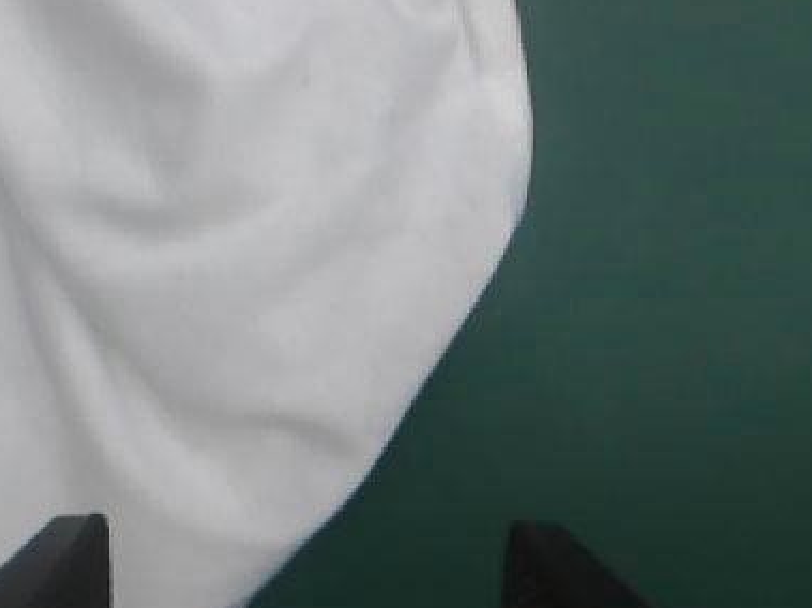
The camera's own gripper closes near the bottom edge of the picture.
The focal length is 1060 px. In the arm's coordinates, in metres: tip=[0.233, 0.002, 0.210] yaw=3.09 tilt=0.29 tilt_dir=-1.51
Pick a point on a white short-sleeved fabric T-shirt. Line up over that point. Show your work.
White short-sleeved fabric T-shirt: pixel (54, 183)
Going straight down, the gripper lands at: (315, 412)
Gap right in the picture ≈ -0.062 m
Gap up in the picture ≈ 0.053 m
Picture right, in the arm's axes = (cos(yaw), sin(yaw)) = (cos(3.09), sin(3.09)) = (-0.999, 0.052)
Picture up, in the arm's axes = (-sin(yaw), cos(yaw)) = (-0.052, -0.999)
Move = gap right * picture right + gap up * picture up = -0.062 * (-0.999, 0.052) + 0.053 * (-0.052, -0.999) = (0.059, -0.056) m
Target = tip + move = (0.233, 0.002) + (0.059, -0.056) = (0.292, -0.054) m
Distance to move = sqrt(0.059^2 + (-0.056)^2) = 0.081 m
Lined up to begin with (within 0.02 m)? 0.081 >= 0.02, so no
